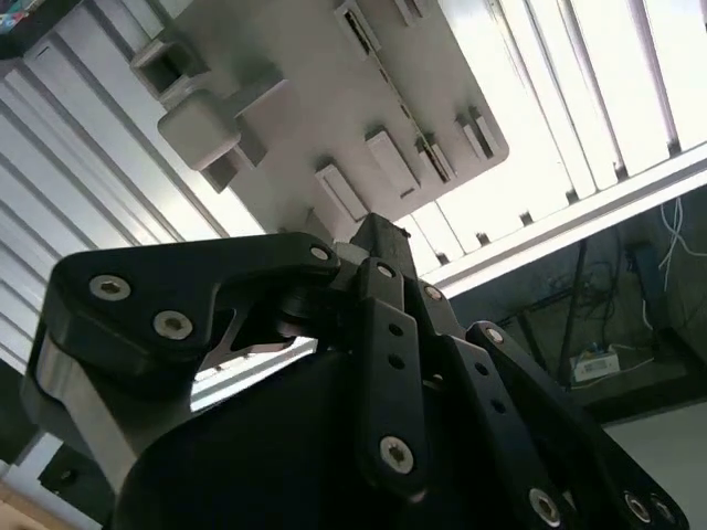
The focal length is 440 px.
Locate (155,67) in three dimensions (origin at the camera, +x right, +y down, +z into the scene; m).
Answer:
(-0.133, -0.132, 0.294)

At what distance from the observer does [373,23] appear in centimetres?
29.7

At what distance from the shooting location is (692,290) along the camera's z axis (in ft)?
4.384

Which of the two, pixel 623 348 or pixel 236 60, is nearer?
pixel 236 60

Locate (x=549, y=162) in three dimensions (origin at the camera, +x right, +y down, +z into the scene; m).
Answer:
(0.159, -0.079, 0.350)

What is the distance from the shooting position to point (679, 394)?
145.6 cm

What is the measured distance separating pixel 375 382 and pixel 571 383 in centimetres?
171.8

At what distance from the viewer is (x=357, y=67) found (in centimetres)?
31.3

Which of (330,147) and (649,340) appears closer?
(330,147)

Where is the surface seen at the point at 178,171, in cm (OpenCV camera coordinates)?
(-14.7, -7.6, 36.9)

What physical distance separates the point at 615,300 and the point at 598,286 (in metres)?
0.087

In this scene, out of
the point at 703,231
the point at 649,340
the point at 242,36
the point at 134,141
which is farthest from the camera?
the point at 649,340

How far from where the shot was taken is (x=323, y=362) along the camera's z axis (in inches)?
3.44

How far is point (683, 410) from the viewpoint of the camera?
143.3cm

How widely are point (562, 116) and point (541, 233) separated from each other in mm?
100

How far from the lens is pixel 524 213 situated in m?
0.377

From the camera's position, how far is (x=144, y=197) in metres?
0.384

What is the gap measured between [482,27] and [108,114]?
0.956 ft

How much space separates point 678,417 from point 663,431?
0.221 ft

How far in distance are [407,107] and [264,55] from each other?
0.360 ft

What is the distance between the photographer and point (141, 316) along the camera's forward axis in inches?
2.88

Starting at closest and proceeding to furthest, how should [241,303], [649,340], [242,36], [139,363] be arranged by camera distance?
[139,363] → [241,303] → [242,36] → [649,340]

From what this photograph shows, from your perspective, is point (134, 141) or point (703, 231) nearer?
point (134, 141)
